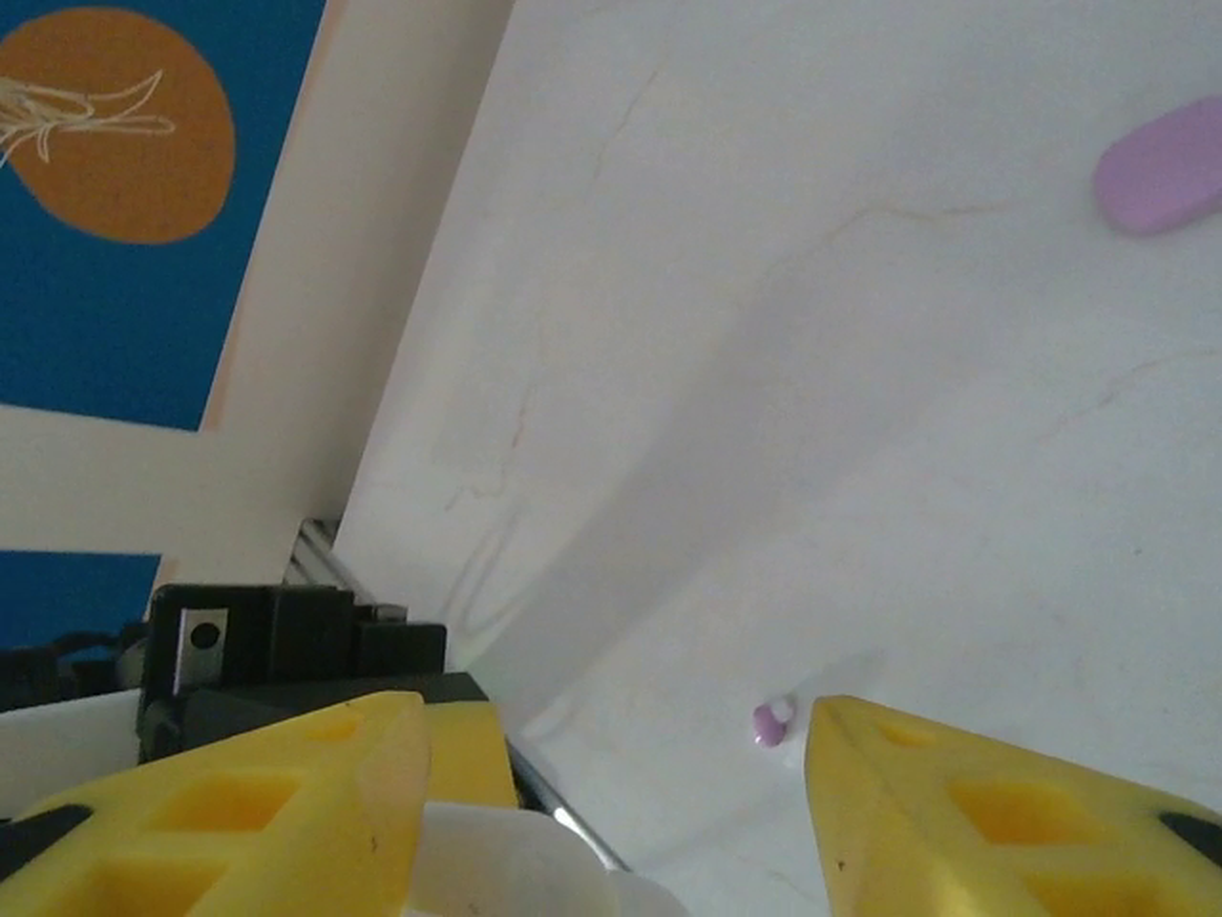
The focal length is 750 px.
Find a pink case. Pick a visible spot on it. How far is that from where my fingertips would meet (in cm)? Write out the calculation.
Where the fingertips would meet: pixel (618, 727), depth ~ 9.4 cm
Pink case: pixel (1161, 167), depth ~ 29.8 cm
Forward = object depth - fingertip depth = 29.8 - 9.4 = 20.4 cm
Right of the fingertips ~ 22.3 cm
Down from the fingertips ~ -15.0 cm
Distance = sqrt(forward**2 + right**2 + down**2) = sqrt(20.4**2 + 22.3**2 + (-15.0)**2) = 33.7 cm
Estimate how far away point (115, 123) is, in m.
0.545
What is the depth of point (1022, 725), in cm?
32.6
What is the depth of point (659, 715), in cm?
45.4
